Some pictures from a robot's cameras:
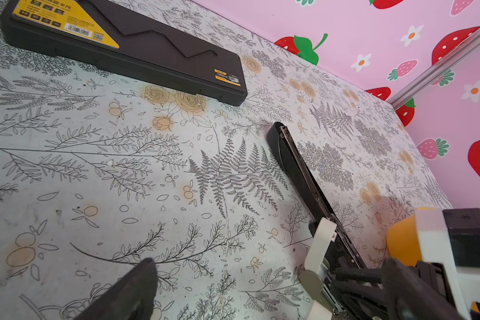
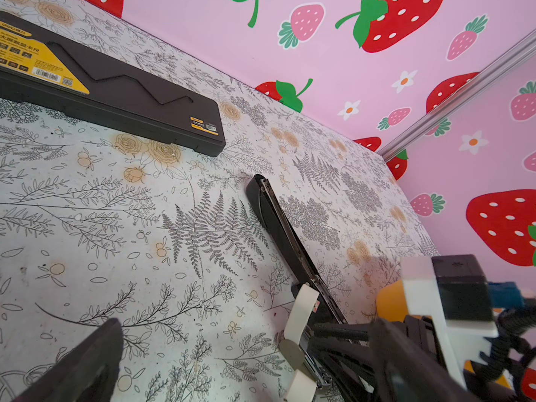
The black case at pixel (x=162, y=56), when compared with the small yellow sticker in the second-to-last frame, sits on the right.
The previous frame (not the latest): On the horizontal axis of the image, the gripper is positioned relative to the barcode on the right.
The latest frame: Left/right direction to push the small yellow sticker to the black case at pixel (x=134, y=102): right.
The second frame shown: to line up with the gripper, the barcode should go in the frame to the right.
